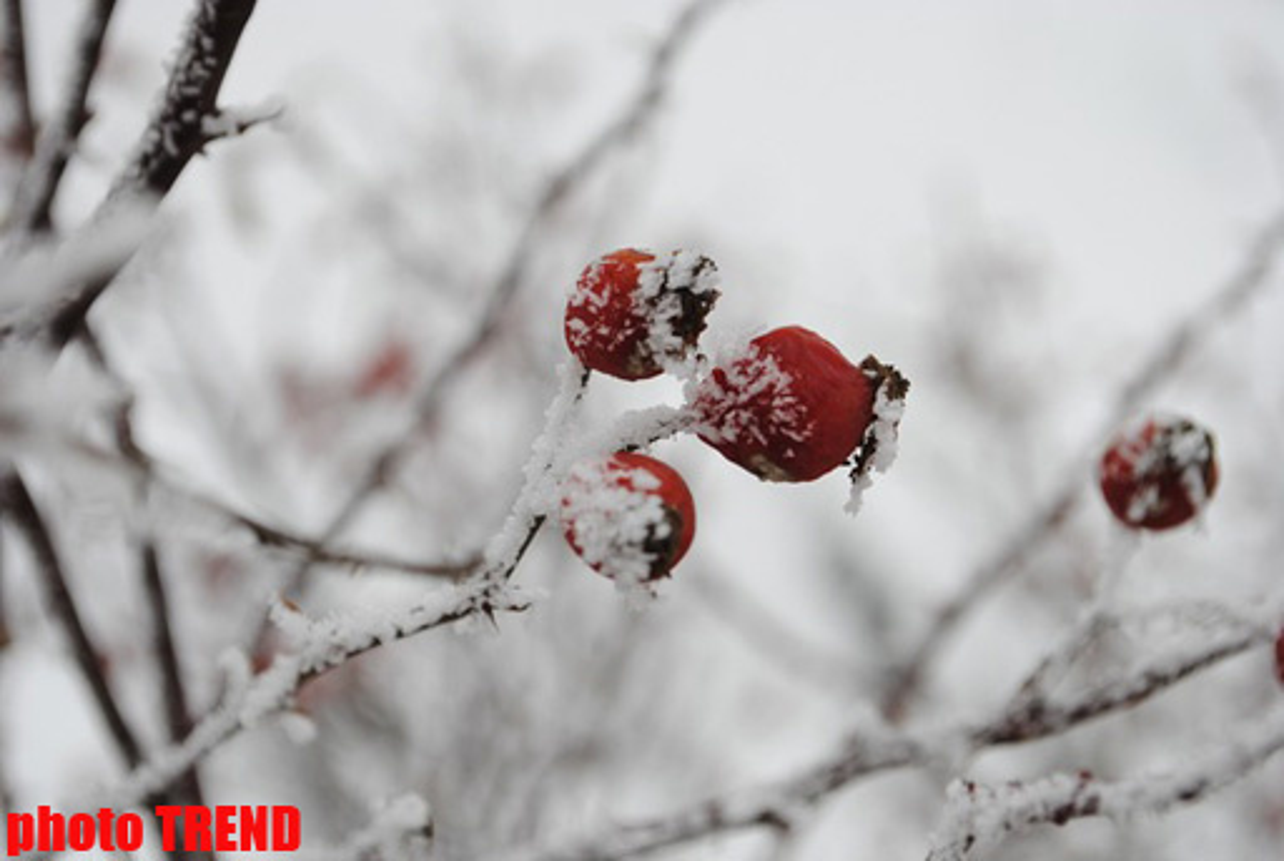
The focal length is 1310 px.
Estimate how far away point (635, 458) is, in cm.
11.4
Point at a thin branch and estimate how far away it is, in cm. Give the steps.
Pixel: (377, 626)
Endpoints: (116, 802), (588, 380)
Size in the image = √((588 - 116)² + (802 - 380)²) = 633 px
True size ≈ 5.7 cm
Distance = focal length · true size / size in the image = 1310 · 5.7 / 633 = 11.8 cm
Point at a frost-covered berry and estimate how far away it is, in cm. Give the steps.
Pixel: (801, 407)
Endpoints: (693, 402), (899, 415)
Size in the image = √((899 - 693)² + (415 - 402)²) = 206 px
True size ≈ 1.8 cm
Distance = focal length · true size / size in the image = 1310 · 1.8 / 206 = 11.4 cm
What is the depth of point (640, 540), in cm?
11.0
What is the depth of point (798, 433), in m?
0.11
